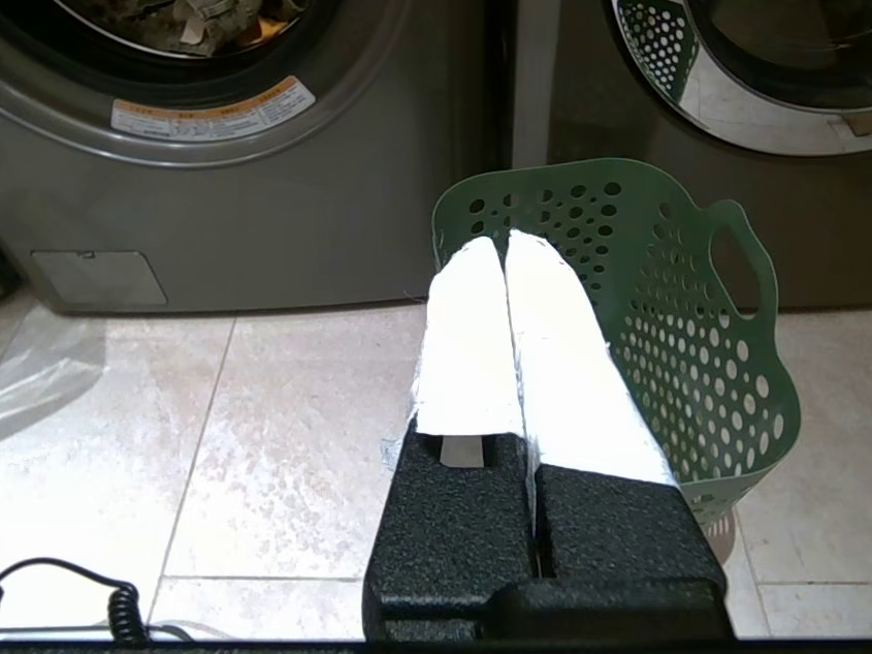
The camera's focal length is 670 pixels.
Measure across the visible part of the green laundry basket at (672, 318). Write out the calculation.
True size: about 38.8 cm
Edge pixels: (522, 169), (794, 439)
Size in the image = sqrt((794 - 522)^2 + (439 - 169)^2) = 383 px
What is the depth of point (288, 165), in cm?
82.5
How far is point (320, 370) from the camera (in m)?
0.95
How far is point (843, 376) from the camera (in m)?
0.93
